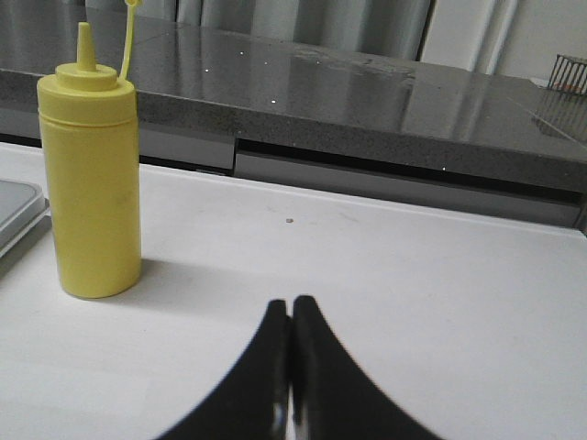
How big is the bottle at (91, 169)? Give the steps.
True span: about 19.8 cm
Endpoints: (82, 23), (99, 297)
Span in the image = sqrt((99 - 82)^2 + (297 - 23)^2) = 275 px
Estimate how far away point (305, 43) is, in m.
1.132
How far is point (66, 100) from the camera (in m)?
0.284
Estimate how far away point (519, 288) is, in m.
0.457
